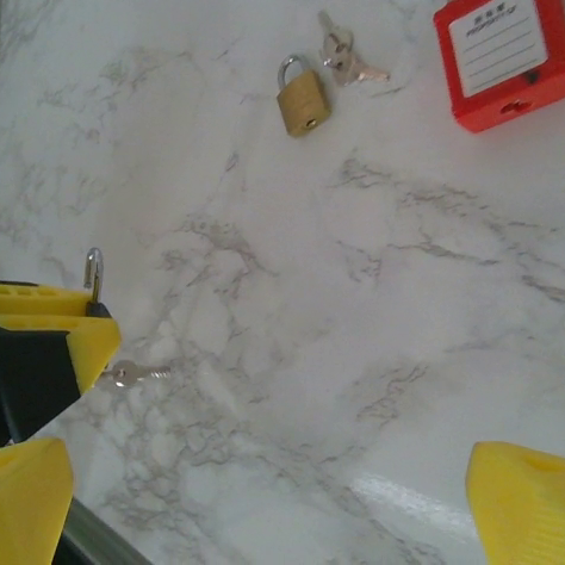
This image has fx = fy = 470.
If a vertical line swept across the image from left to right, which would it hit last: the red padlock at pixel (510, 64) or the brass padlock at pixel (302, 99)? the red padlock
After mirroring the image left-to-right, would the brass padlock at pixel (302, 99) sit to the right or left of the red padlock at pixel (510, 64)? right
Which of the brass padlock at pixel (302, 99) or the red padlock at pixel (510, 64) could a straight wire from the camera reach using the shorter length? the red padlock
